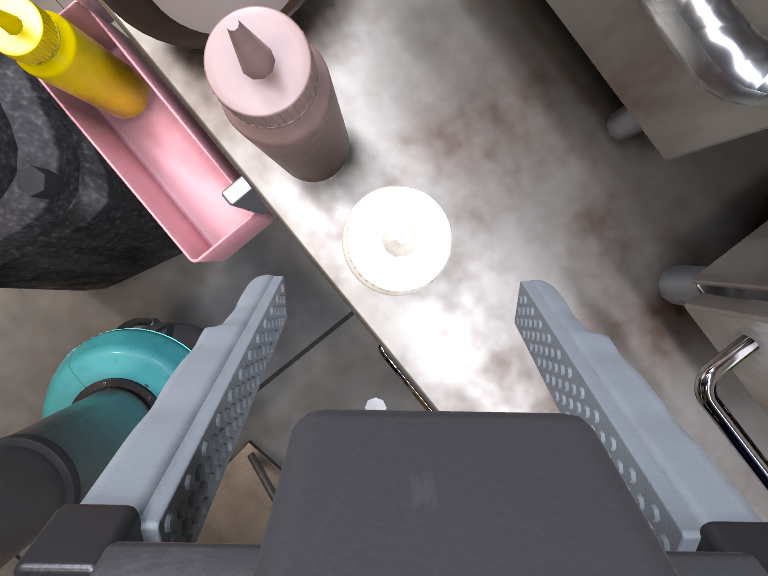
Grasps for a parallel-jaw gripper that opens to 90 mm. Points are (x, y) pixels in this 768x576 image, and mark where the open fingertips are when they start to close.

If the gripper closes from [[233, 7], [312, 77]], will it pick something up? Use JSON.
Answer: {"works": true}

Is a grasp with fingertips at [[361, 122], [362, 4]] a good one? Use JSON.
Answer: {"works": false, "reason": "misses"}

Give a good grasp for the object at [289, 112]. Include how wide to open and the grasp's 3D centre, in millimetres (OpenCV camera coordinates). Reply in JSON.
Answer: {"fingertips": [[216, 116], [302, 10]], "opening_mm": 58, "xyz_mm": [-54, -96, 205]}

